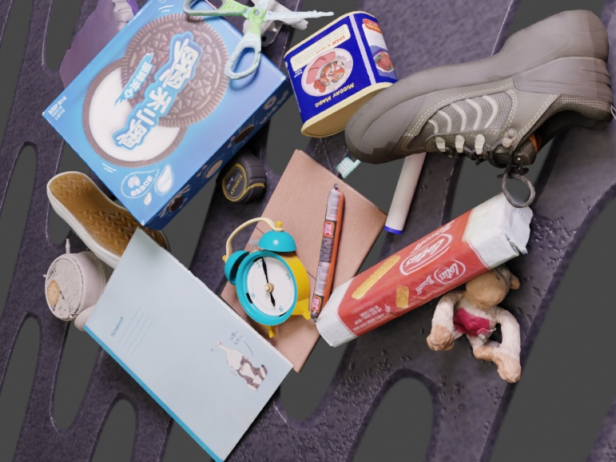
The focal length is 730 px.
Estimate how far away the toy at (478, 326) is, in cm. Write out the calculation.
Edge pixels: (503, 265), (503, 380)
Actual size ≈ 10.3 cm
Size in the image = 380 − 265 = 115 px
Distance from the camera = focal length × actual size / size in the image = 730 × 10.3 / 115 = 65.4 cm
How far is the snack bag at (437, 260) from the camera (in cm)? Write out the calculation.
Edge pixels: (315, 323), (533, 213)
Actual size ≈ 23.0 cm
Size in the image = √((533 − 315)² + (323 − 213)²) = 244 px
Distance from the camera = focal length × actual size / size in the image = 730 × 23.0 / 244 = 68.8 cm
